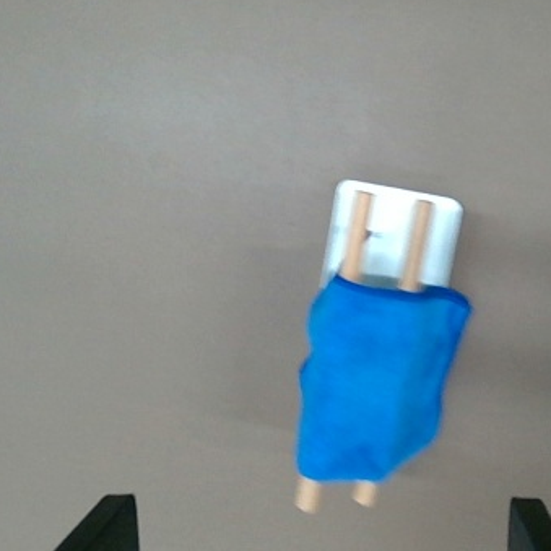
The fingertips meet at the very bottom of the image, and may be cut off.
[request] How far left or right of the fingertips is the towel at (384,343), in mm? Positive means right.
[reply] +25
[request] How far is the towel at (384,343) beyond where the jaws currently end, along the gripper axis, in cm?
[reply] 28.9
